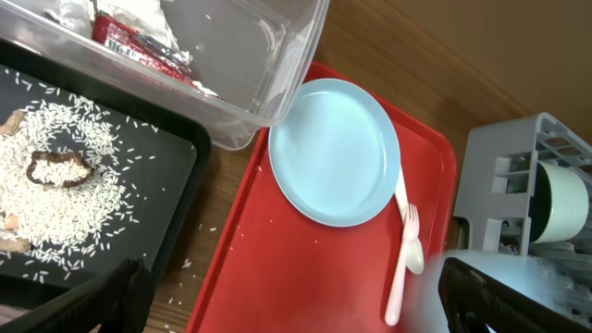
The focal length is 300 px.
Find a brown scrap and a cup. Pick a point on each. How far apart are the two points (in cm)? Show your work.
Brown scrap: at (54, 157), depth ≈ 24.9 cm
Cup: at (558, 212), depth ≈ 35.9 cm
Difference in the image plane ≈ 52.3 cm
Depth difference = 35.9 - 24.9 = 11.0 cm
Total distance = √(difference in the image plane² + depth difference²) = √(52.3² + 11.0²) = 53.4 cm
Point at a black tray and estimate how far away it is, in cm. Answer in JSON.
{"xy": [179, 146], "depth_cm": 31.5}
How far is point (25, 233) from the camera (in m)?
0.254
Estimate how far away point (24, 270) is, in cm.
25.1
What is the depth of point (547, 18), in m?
0.417
